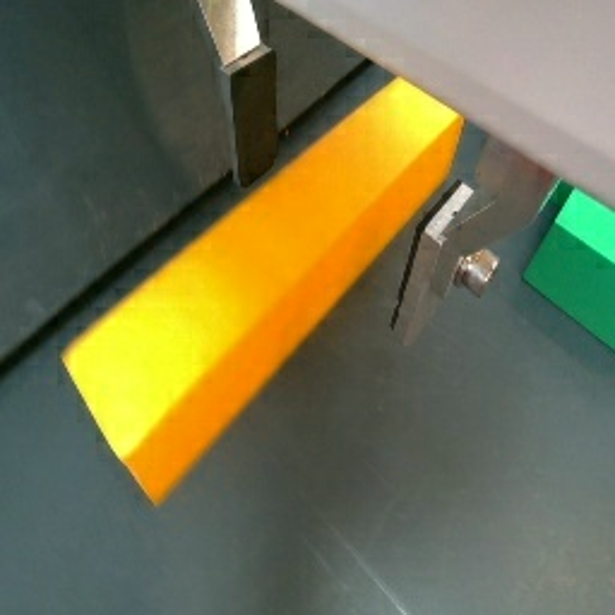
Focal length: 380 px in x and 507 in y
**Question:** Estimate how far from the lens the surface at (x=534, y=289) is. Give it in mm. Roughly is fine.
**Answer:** Roughly 186 mm from the viewpoint.

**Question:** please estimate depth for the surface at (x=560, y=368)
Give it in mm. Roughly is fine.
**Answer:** Roughly 166 mm from the viewpoint.

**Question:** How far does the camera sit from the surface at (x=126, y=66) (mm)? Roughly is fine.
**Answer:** Close to 173 mm.

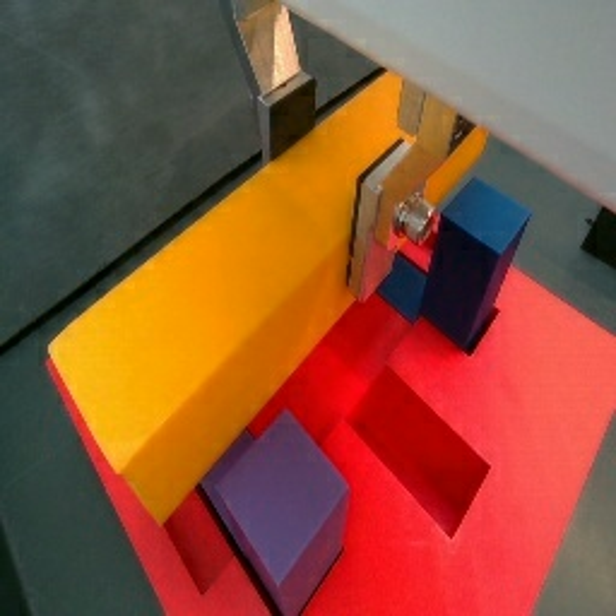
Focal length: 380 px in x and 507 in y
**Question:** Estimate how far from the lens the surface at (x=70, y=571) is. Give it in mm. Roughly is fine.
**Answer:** Roughly 206 mm from the viewpoint.

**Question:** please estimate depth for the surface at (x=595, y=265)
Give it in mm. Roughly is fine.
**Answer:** Roughly 302 mm from the viewpoint.

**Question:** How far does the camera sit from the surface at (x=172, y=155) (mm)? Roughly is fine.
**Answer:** Close to 342 mm.

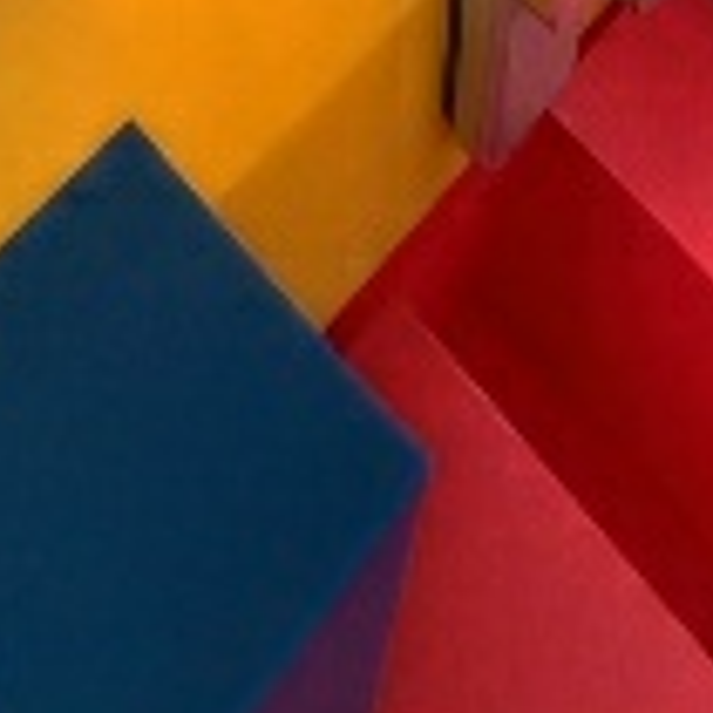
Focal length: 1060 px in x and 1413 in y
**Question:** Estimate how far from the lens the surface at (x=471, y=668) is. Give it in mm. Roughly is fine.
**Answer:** Roughly 129 mm from the viewpoint.

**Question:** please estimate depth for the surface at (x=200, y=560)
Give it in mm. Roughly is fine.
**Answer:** Roughly 72 mm from the viewpoint.

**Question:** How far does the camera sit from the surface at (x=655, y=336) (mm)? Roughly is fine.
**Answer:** Close to 166 mm.

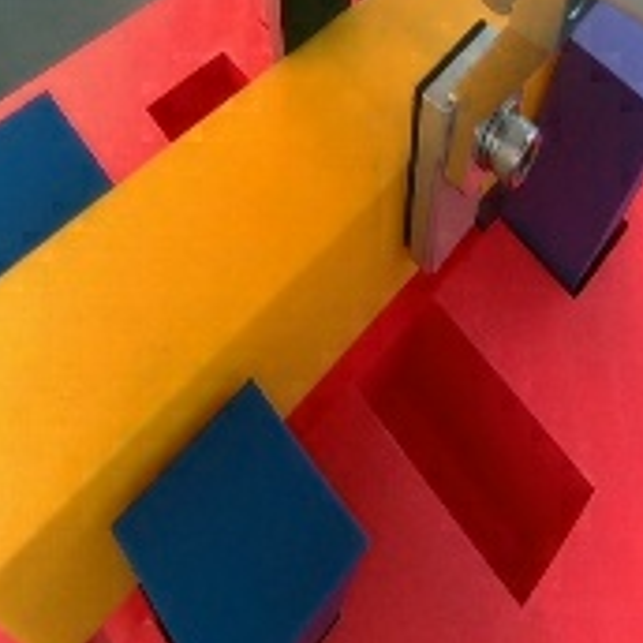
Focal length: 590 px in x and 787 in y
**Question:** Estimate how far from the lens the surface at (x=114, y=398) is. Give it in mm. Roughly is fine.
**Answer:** Roughly 94 mm from the viewpoint.

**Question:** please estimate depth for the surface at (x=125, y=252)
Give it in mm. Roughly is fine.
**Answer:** Roughly 106 mm from the viewpoint.

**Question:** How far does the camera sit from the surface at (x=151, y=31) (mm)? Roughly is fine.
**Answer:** Close to 213 mm.

